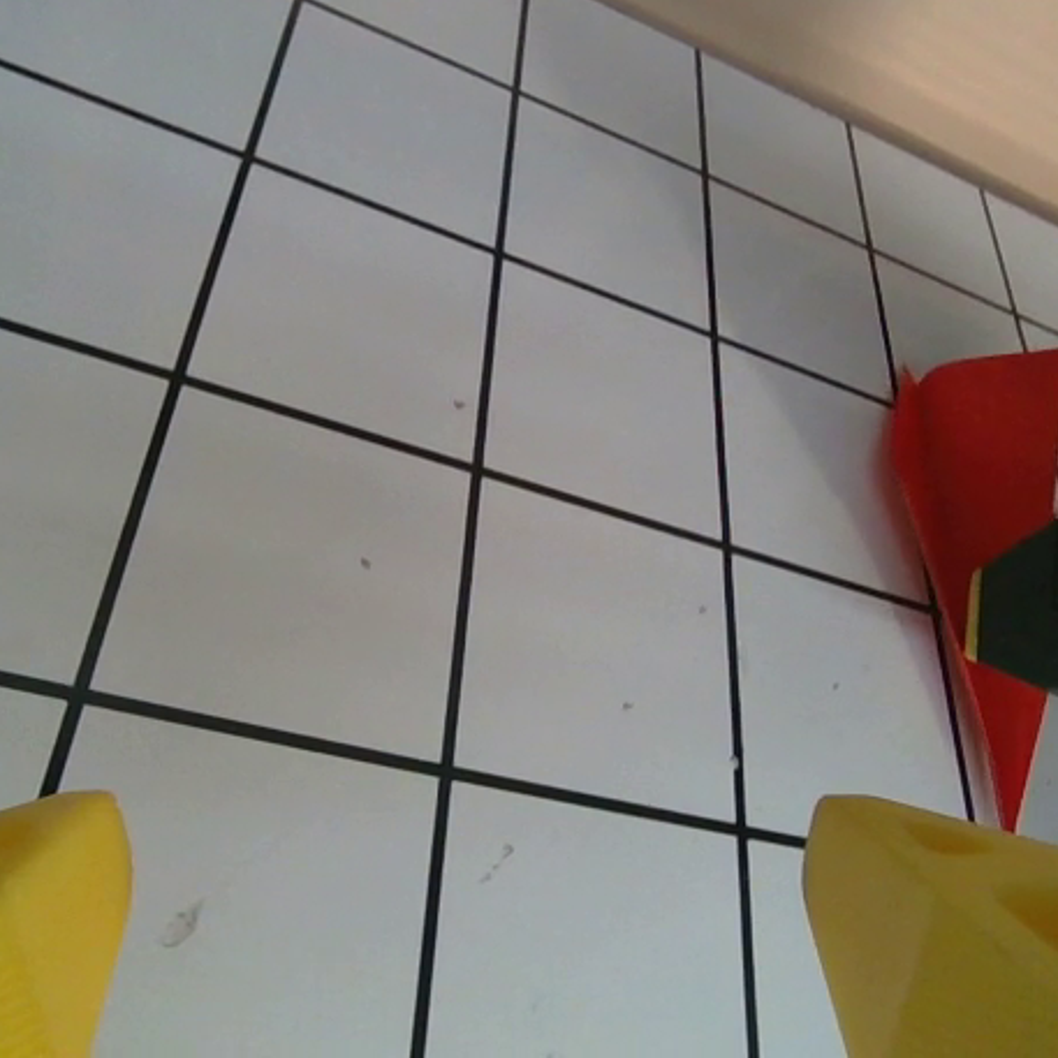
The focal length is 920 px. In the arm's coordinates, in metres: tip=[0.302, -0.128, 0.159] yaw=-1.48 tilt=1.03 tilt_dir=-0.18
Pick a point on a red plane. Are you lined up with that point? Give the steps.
Red plane: at (978, 468)
Where the gripper would land, going straight down: (200, 941)
Error right in the picture ≈ 0.286 m
Error up in the picture ≈ 0.185 m
Picture right, in the arm's axes = (cos(yaw), sin(yaw)) = (cos(-1.48), sin(-1.48)) = (0.091, -0.996)
Picture up, in the arm's axes = (-sin(yaw), cos(yaw)) = (0.996, 0.091)
Move = error right × picture right + error up × picture up = 0.286 × (0.091, -0.996) + 0.185 × (0.996, 0.091) = (0.210, -0.268) m
New position = tip + move = (0.302, -0.128) + (0.210, -0.268) = (0.512, -0.396) m
Length of the move = √(0.210² + (-0.268)²) = 0.340 m
Lined up (within 0.02 m)? 0.340 ≥ 0.02, so no
